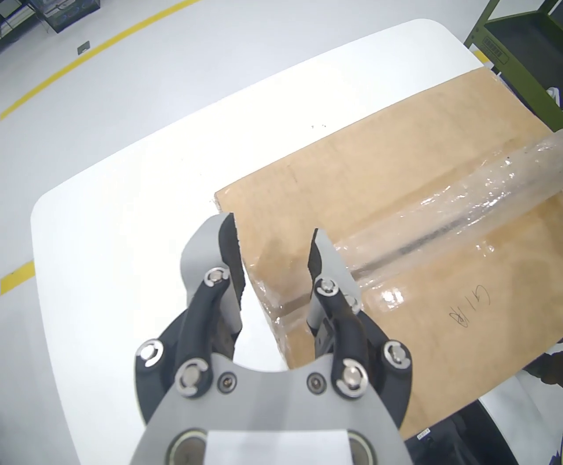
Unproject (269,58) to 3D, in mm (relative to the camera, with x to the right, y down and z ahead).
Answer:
(-25, -1049, 1211)

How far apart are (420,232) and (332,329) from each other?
14.0 cm

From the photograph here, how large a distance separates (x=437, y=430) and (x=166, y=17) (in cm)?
261.9

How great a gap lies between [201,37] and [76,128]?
1005 millimetres

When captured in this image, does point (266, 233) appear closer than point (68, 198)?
Yes

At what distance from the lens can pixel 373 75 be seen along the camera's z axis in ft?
1.278

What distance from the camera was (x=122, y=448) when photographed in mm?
301

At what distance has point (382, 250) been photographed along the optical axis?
17.0cm

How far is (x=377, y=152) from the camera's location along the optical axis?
7.41 inches

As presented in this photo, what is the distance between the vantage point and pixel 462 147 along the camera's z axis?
7.05 inches

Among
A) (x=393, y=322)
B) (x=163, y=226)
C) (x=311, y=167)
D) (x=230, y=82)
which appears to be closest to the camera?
(x=393, y=322)

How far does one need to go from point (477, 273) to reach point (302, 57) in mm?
1482

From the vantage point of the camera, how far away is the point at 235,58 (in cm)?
123.7

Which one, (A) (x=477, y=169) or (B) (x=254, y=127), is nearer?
(A) (x=477, y=169)

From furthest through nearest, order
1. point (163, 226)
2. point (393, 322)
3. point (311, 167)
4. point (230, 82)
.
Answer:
point (230, 82) > point (163, 226) > point (311, 167) > point (393, 322)

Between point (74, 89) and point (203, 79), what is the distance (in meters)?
0.988

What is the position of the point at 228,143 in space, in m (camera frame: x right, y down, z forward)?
(-0.087, -0.172, 0.396)

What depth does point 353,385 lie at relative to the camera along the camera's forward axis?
0.191 ft

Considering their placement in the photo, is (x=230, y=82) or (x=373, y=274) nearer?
(x=373, y=274)

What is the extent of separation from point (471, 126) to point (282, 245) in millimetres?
209

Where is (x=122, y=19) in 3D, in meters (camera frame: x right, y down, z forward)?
(-1.195, -1.689, 1.464)

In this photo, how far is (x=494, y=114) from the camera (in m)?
0.181

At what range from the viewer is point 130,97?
1259 millimetres
